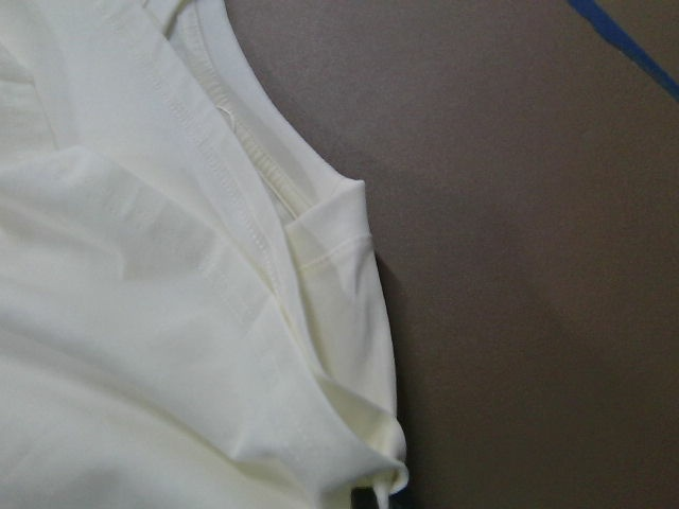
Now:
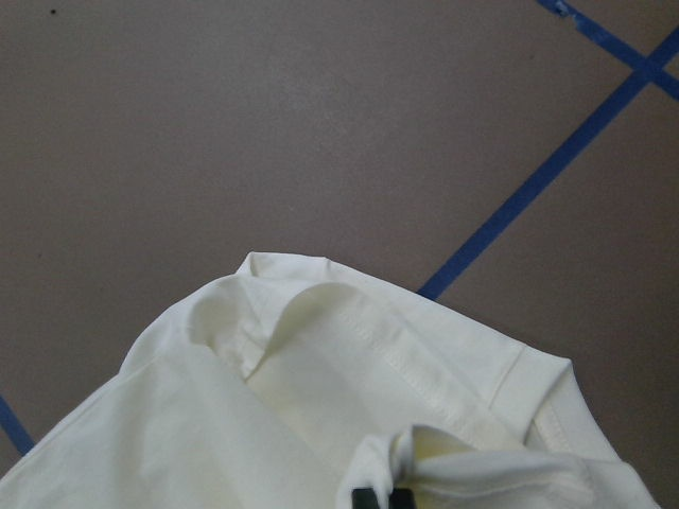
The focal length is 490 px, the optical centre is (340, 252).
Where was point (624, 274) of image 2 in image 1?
out of view
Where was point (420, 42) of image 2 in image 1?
out of view
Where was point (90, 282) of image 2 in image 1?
out of view
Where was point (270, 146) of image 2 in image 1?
out of view
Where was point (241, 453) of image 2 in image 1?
out of view
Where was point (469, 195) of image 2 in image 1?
out of view
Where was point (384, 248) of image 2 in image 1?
out of view
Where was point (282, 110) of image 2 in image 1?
out of view
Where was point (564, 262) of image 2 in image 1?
out of view
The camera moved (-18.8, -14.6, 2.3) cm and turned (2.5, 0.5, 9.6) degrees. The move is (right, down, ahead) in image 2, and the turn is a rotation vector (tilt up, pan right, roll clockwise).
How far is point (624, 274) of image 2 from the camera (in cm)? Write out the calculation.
Same point in image 1: out of view, so can't triangulate
Depth by eye ≈ 24.9 cm
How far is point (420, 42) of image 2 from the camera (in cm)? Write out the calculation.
Same point in image 1: out of view, so can't triangulate
Depth by eye ≈ 29.5 cm
